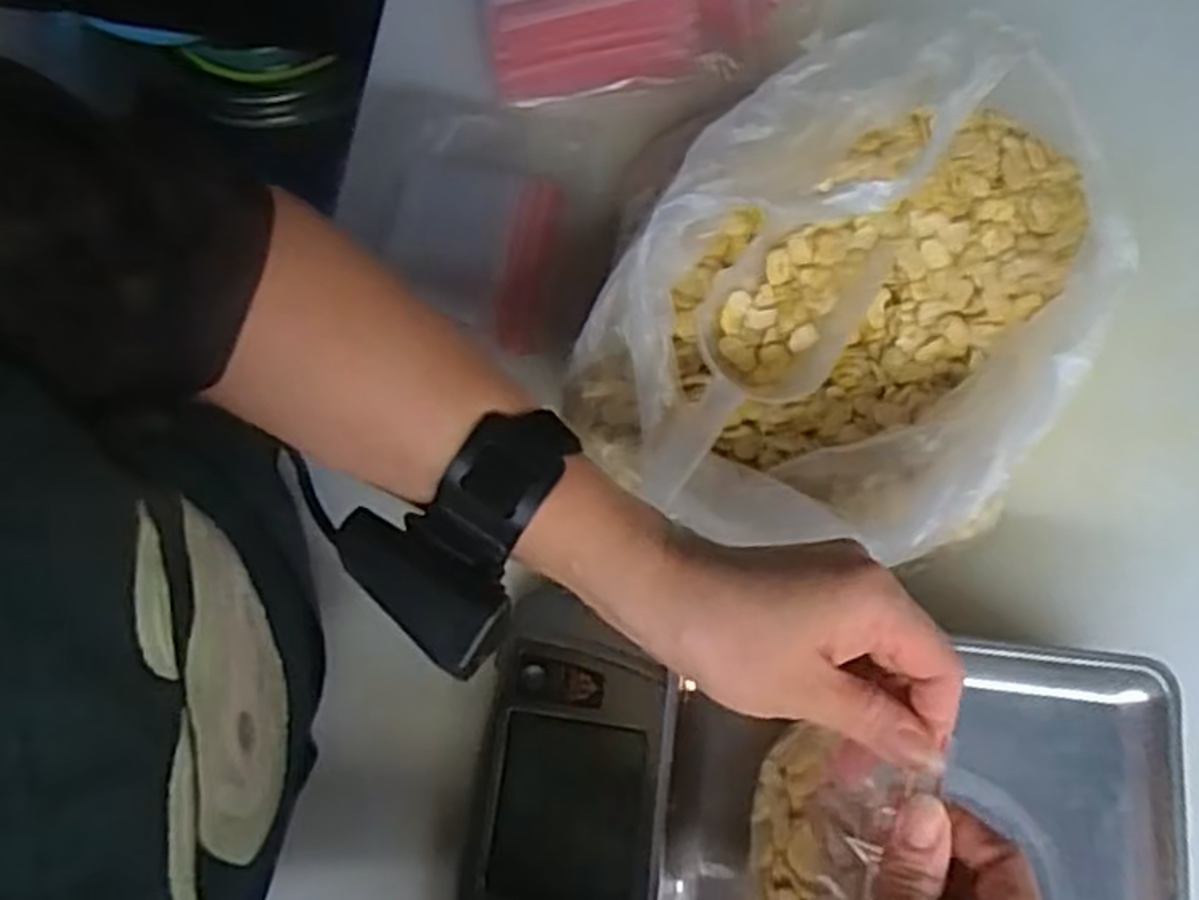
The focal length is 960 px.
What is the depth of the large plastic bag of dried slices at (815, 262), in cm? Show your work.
Edges: (1028, 41), (703, 536)
Real size ≈ 32.2 cm
Apparent size = sqrt((1028 - 703)^2 + (536 - 41)^2) = 592 px
Distance = focal length * real size / apparent size = 960 * 32.2 / 592 = 52.2 cm
